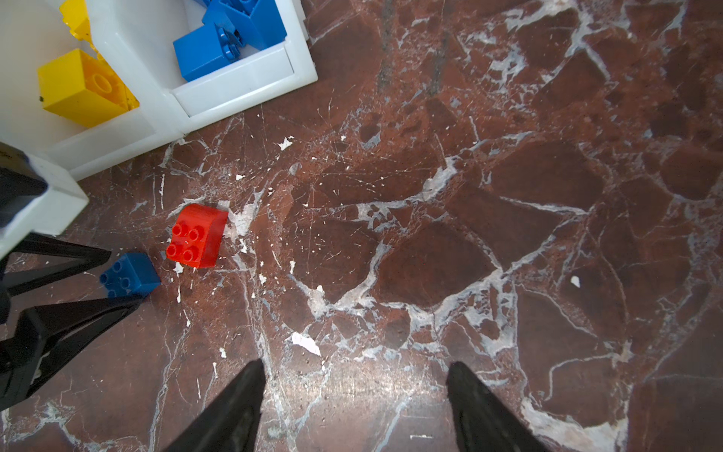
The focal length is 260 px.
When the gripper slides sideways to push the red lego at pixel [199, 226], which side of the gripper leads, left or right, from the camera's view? left
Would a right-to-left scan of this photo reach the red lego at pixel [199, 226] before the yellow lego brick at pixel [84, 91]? yes
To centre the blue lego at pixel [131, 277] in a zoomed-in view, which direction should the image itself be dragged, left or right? right
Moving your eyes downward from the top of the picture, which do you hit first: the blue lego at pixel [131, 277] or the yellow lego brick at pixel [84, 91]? the yellow lego brick
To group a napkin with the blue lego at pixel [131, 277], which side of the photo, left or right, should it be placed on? left
